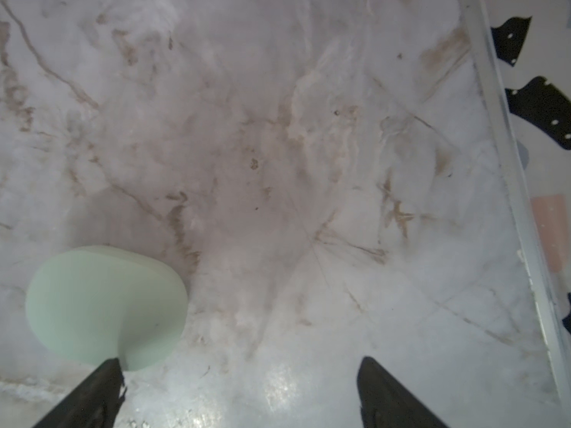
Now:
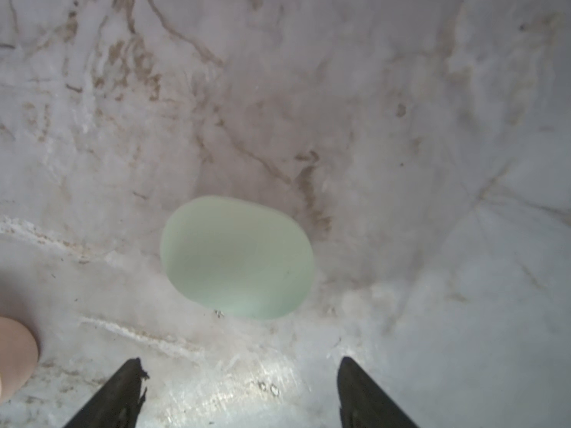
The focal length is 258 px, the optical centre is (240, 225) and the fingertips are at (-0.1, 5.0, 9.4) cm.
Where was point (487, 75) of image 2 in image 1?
[315, 144]
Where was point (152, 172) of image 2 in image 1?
[18, 201]
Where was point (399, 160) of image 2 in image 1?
[254, 205]
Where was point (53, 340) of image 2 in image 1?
out of view
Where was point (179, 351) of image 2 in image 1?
[40, 395]
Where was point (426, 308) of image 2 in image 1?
[281, 334]
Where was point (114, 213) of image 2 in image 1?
out of view
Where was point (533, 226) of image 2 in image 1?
[354, 262]
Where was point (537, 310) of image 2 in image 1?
[363, 331]
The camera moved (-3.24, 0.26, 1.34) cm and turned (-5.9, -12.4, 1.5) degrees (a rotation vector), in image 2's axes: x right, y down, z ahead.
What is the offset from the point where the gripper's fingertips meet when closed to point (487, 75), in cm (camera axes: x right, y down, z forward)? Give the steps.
Same point in image 1: (315, 144)
Lens distortion: small
Corrected for the turn = (315, 144) rotated by (5.9, 12.4, -1.5) degrees = (383, 101)
Disparity in x = 383 - 487 = -104 px
Pixels from centre = 383 - 240 = 143 px
Depth = (focal length × move right - pixels from centre × move ahead) / disparity = (258 × (-3.24) - 143 × 1.34) / (-104) = (-835.92 - 191.62) / (-104) = -1027.54 / (-104) = 9.9 cm
Right of the camera ≈ 9.5 cm
Down from the camera ≈ -5.4 cm
From the fingertips = (right, down, depth) - fingertips = (9.5, -5.4, 9.9) - (-0.1, 5.0, 9.4) = (9.6, -10.4, 0.5) cm
Would the fingertips close on that exact spot? no
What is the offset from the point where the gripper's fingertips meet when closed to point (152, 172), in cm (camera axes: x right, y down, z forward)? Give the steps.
Same point in image 1: (18, 201)
Lens distortion: small
Corrected for the turn = (18, 201) rotated by (5.9, 12.4, -1.5) degrees = (98, 184)
Disparity in x = 98 - 152 = -54 px
Pixels from centre = 98 - 240 = -142 px
Depth = (focal length × move right - pixels from centre × move ahead) / disparity = (258 × (-3.24) - (-142) × 1.34) / (-54) = (-835.92 - (-190.28)) / (-54) = -645.64 / (-54) = 12.0 cm
Right of the camera ≈ -4.1 cm
Down from the camera ≈ -2.3 cm
From the fingertips = (right, down, depth) - fingertips = (-4.1, -2.3, 12.0) - (-0.1, 5.0, 9.4) = (-4.0, -7.3, 2.6) cm
Would the fingertips close on that exact spot? no
